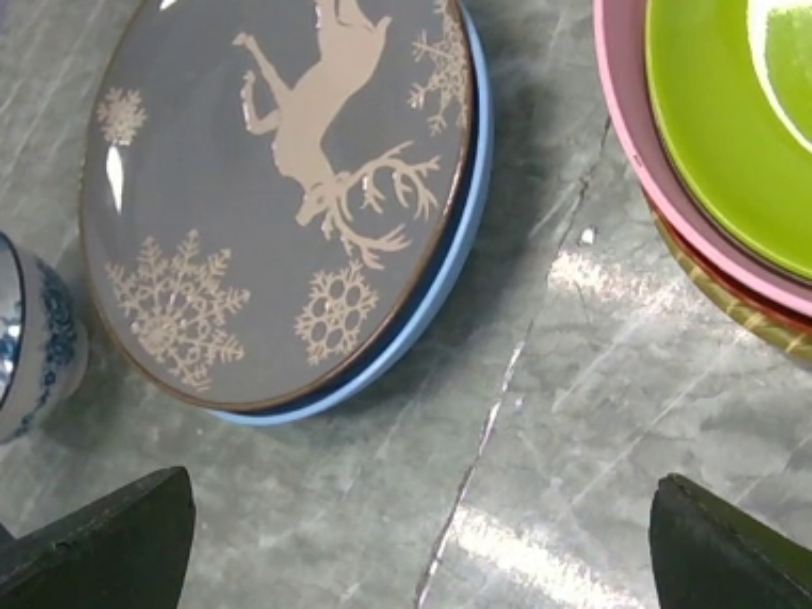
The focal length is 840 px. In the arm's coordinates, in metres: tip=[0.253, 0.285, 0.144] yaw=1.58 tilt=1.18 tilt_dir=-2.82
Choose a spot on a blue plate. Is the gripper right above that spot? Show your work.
Blue plate: at (455, 245)
Spot straight below the gripper: (696, 522)
Offset right in the picture ≈ -0.065 m
Offset up in the picture ≈ 0.093 m
Picture right, in the arm's axes = (cos(yaw), sin(yaw)) = (cos(1.58), sin(1.58)) = (-0.009, 1.000)
Picture up, in the arm's axes = (-sin(yaw), cos(yaw)) = (-1.000, -0.009)
Move = offset right × picture right + offset up × picture up = -0.065 × (-0.009, 1.000) + 0.093 × (-1.000, -0.009) = (-0.092, -0.066) m
Target = tip + move = (0.253, 0.285) + (-0.092, -0.066) = (0.161, 0.219) m
Distance to move = √((-0.092)² + (-0.066)²) = 0.113 m
Lined up (within 0.02 m)? 0.113 ≥ 0.02, so no
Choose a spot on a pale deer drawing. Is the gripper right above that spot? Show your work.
Pale deer drawing: at (303, 116)
Spot straight below the gripper: (696, 522)
Offset right in the picture ≈ -0.145 m
Offset up in the picture ≈ 0.169 m
Picture right, in the arm's axes = (cos(yaw), sin(yaw)) = (cos(1.58), sin(1.58)) = (-0.009, 1.000)
Picture up, in the arm's axes = (-sin(yaw), cos(yaw)) = (-1.000, -0.009)
Move = offset right × picture right + offset up × picture up = -0.145 × (-0.009, 1.000) + 0.169 × (-1.000, -0.009) = (-0.168, -0.147) m
Target = tip + move = (0.253, 0.285) + (-0.168, -0.147) = (0.085, 0.138) m
Distance to move = √((-0.168)² + (-0.147)²) = 0.223 m
Lined up (within 0.02 m)? 0.223 ≥ 0.02, so no
